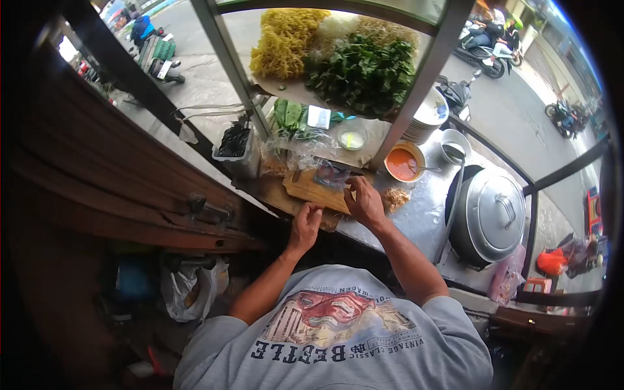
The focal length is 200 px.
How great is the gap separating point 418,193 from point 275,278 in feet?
1.76

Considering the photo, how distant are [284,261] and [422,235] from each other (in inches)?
18.02

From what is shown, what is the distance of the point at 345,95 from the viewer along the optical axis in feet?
1.22

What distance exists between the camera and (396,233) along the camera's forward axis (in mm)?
427

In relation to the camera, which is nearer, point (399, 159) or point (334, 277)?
point (334, 277)

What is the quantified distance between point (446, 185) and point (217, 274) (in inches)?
34.09

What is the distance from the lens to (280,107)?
2.088 ft

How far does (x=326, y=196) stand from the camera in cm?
61.9

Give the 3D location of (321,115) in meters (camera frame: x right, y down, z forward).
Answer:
(0.039, -0.249, 0.638)

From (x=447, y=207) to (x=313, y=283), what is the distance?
1.698ft

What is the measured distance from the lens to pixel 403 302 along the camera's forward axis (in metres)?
0.34

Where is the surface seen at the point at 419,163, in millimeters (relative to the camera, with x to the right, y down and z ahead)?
(370, -89, 600)

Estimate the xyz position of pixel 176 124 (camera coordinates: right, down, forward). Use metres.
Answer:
(-0.295, -0.145, 0.354)

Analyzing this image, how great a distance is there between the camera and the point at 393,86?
13.36 inches

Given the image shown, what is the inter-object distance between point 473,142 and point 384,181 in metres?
2.35

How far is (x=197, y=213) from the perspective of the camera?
0.34 m

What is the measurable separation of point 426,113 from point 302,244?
1.825 feet

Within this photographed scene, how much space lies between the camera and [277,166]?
659 mm

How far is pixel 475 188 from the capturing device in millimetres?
517
